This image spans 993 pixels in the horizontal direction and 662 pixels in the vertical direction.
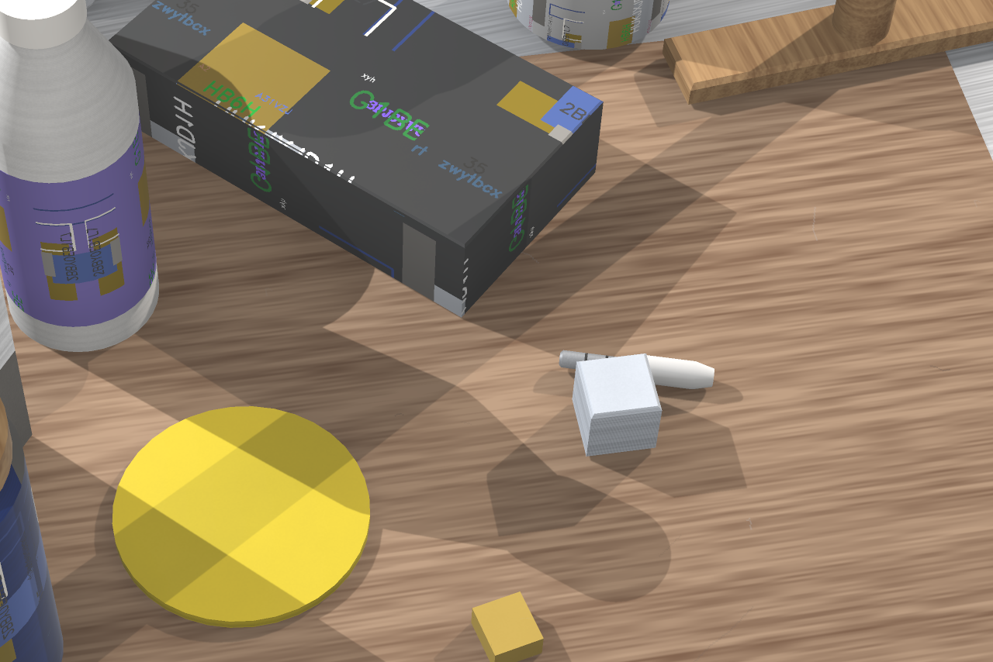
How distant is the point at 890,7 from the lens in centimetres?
92.0

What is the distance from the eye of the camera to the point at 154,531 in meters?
0.785

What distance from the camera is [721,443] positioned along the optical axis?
0.822m

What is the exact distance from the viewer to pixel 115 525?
78.5 cm

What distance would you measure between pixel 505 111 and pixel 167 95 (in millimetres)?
129

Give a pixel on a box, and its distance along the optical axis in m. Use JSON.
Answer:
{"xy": [369, 128], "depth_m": 0.852}

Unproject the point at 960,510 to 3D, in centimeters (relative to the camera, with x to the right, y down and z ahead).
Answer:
(16.3, 6.3, 80.9)

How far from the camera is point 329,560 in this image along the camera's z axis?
78.1cm

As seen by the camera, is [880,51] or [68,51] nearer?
[68,51]

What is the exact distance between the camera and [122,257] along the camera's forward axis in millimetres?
805

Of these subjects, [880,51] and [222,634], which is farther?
[880,51]

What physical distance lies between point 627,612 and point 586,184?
0.192 meters

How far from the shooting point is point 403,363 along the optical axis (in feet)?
2.749

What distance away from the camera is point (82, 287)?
0.806 metres

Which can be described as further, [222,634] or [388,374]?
[388,374]

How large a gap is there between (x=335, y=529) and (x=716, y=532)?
0.132 metres

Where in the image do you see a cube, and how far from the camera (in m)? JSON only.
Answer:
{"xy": [616, 405], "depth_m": 0.799}

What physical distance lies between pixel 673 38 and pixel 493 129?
4.45 inches

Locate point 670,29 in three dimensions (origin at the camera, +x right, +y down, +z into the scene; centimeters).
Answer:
(7.2, -12.5, 95.1)
